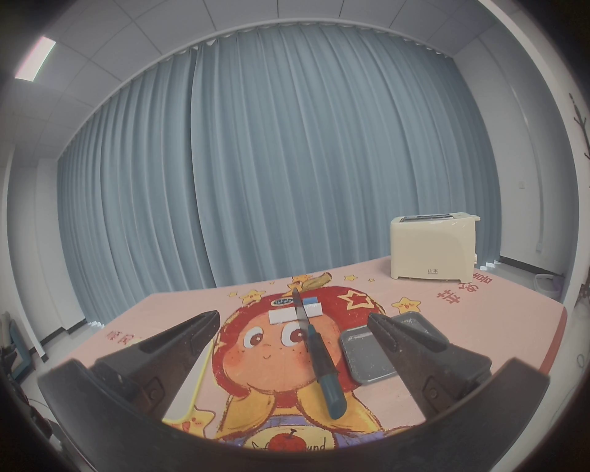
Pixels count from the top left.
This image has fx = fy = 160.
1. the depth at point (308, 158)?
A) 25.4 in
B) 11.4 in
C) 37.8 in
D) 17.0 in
C
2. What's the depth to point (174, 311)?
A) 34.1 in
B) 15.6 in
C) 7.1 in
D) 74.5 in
B
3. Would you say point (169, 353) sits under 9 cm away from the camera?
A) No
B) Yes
B
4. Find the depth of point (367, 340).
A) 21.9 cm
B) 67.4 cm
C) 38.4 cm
A
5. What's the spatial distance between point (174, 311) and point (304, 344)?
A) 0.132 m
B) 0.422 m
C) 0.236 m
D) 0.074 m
B
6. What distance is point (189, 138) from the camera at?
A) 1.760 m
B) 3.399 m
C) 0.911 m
C
